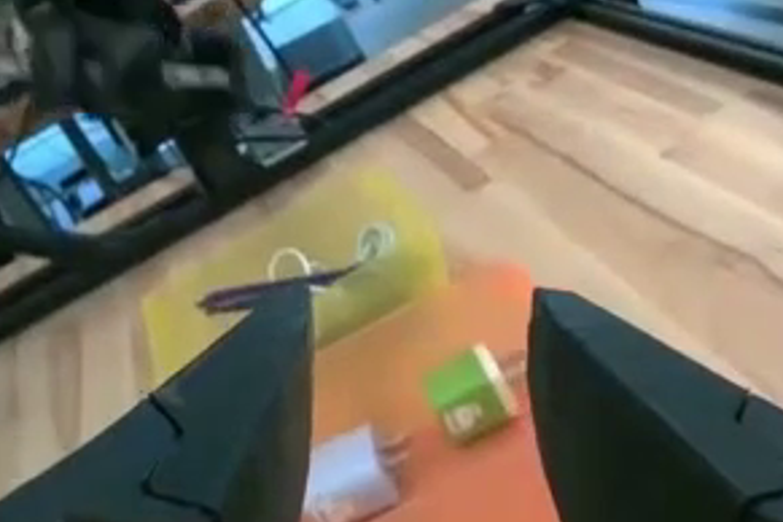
quick one: does the green cube near [474, 404] move right or left to get to the white charger block near [348, 488]? Return JSON. -> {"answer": "left"}
Is the green cube near [474, 404] narrower than a width of 0.052 meters? Return JSON. -> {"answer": true}
The white charger block near [348, 488] stays where it is. Does the green cube near [474, 404] need to move up or down in the image to get there? Return JSON. -> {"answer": "down"}
